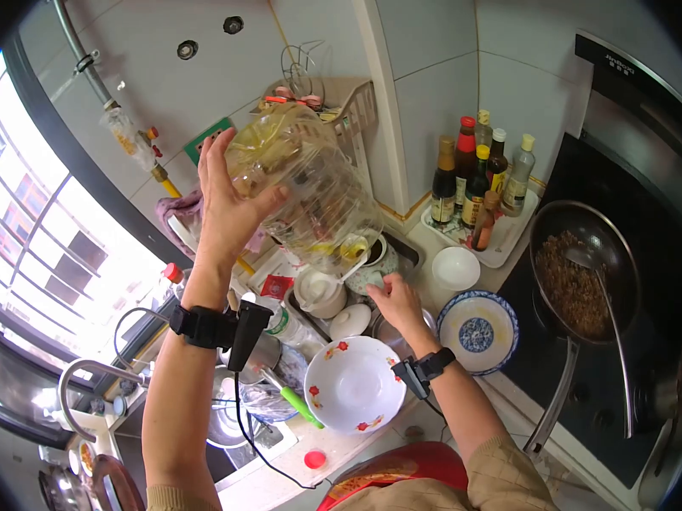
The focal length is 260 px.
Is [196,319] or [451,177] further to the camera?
[451,177]

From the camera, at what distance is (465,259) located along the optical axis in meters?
0.538

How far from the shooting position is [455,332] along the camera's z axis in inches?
19.91

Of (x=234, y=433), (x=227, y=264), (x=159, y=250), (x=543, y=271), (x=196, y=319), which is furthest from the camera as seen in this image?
(x=234, y=433)

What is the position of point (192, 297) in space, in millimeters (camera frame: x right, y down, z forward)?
(-134, 37, 207)

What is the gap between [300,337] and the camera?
585 mm

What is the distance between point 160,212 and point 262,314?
0.293 metres

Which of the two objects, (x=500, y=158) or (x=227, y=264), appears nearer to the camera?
(x=227, y=264)

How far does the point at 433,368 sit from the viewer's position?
32.4 centimetres

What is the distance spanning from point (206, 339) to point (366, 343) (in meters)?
0.355

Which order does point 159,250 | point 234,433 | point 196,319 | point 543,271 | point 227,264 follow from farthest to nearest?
1. point 234,433
2. point 159,250
3. point 543,271
4. point 227,264
5. point 196,319

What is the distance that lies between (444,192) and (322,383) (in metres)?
0.514

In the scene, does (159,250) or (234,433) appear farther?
(234,433)

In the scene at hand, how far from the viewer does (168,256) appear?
52.2 cm

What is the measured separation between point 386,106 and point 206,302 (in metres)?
0.420

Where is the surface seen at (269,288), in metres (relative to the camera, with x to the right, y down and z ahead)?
(-0.192, 0.087, 0.680)

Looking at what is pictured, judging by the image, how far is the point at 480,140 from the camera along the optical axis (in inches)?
24.04

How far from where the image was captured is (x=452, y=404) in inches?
11.38

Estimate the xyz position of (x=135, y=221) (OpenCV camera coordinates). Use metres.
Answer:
(-0.499, -0.089, 0.490)

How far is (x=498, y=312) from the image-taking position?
1.576 ft

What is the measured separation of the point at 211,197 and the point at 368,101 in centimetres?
32.5

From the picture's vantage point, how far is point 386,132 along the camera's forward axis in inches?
18.35

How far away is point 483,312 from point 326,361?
35.2cm
